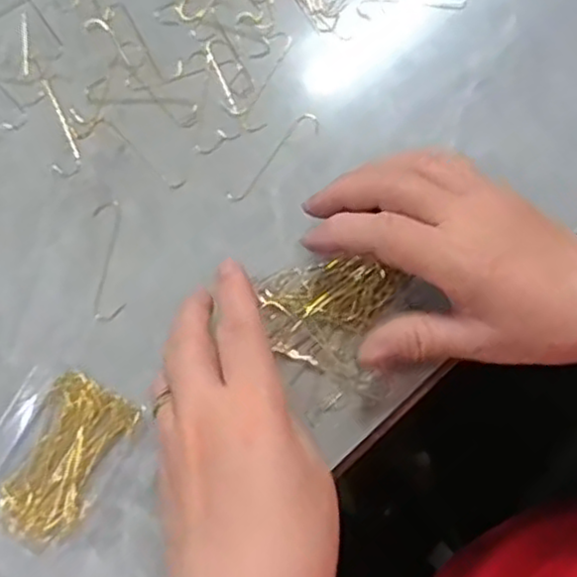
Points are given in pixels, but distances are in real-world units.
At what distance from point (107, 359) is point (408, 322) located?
150mm

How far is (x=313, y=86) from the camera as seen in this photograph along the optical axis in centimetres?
38.6

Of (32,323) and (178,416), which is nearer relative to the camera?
(178,416)

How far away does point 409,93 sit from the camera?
374mm

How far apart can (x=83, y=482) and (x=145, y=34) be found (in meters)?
0.241

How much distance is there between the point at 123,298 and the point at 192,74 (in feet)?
0.427

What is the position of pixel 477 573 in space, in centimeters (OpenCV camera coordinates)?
(11.5, 16.9, 43.4)

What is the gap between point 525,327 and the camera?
300 mm

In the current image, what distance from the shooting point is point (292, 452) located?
10.85 inches

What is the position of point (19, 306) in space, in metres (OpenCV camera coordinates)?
(-0.135, 0.007, 0.380)

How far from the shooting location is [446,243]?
304 millimetres

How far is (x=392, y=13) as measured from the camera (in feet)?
1.291

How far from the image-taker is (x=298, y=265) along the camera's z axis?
14.17 inches

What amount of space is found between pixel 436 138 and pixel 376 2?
0.094 metres

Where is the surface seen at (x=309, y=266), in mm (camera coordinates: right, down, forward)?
(12, -12, 359)

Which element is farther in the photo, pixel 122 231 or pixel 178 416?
pixel 122 231

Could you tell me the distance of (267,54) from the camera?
0.393 m

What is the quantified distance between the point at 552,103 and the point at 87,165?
9.93 inches

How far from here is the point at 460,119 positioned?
36.8 cm

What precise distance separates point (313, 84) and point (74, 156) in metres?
0.135
